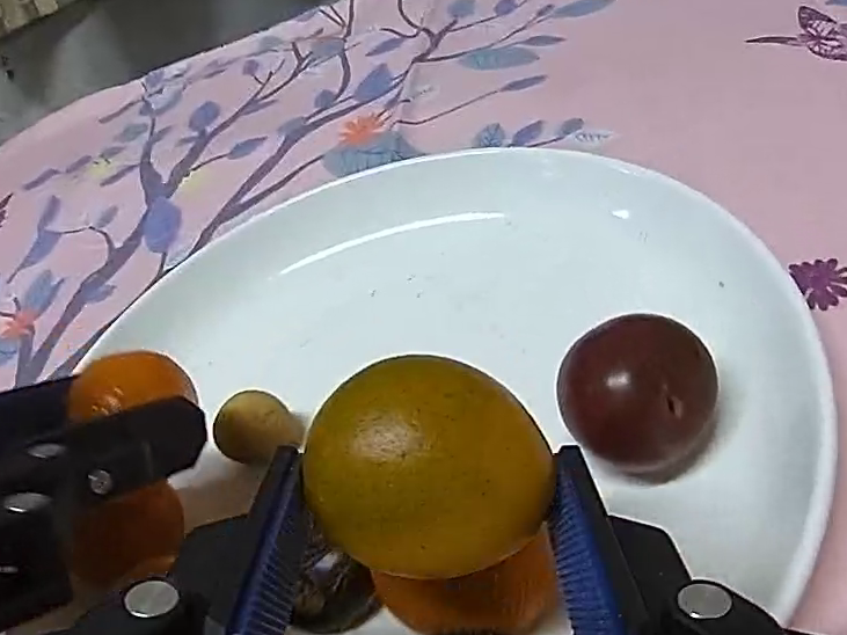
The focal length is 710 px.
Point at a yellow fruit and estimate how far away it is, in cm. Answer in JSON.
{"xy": [428, 471], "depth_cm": 9.8}
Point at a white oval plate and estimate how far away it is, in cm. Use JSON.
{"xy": [480, 256], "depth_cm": 26.8}
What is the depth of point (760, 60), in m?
0.327
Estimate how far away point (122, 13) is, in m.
1.033
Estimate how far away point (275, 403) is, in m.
0.222
